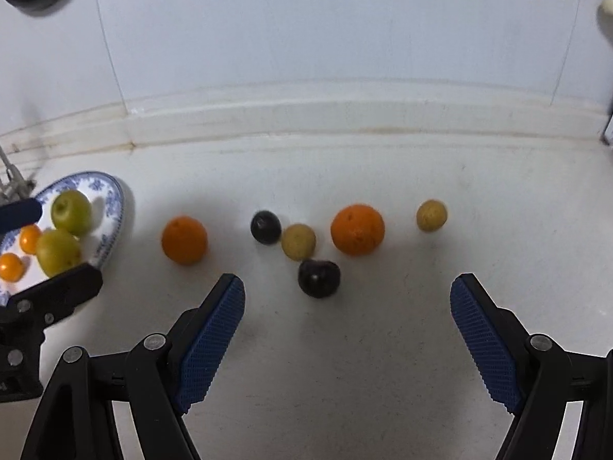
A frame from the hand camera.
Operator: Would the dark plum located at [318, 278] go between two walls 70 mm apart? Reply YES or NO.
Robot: YES
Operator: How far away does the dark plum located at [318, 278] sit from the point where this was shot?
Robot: approx. 21 cm
